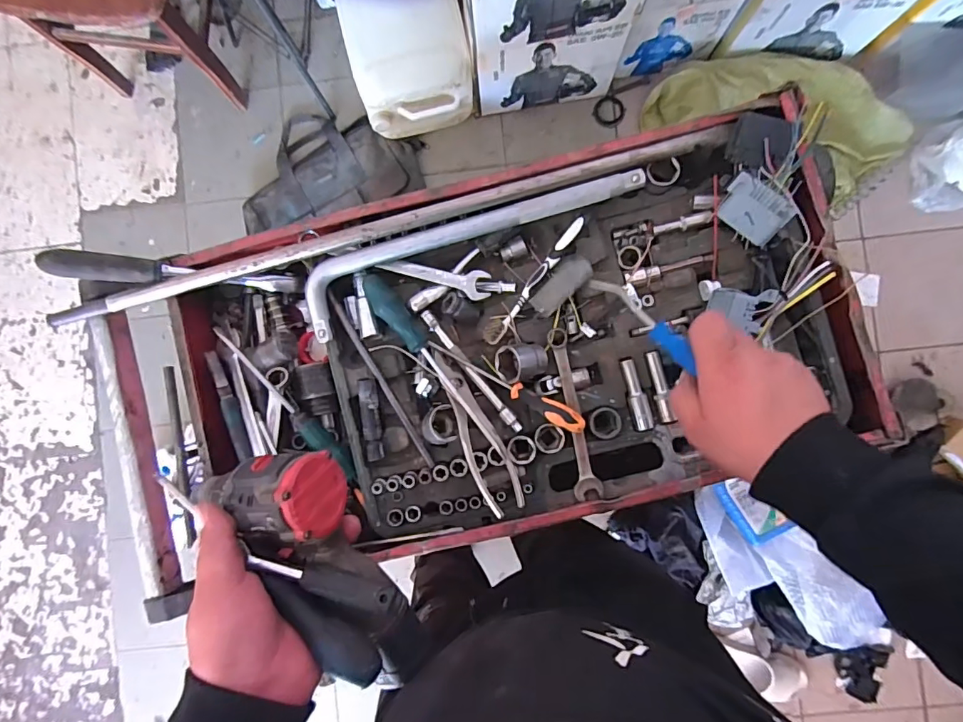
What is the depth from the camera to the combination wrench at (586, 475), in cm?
53.6
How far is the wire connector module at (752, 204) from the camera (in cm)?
51.1
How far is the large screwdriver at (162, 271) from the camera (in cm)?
54.3
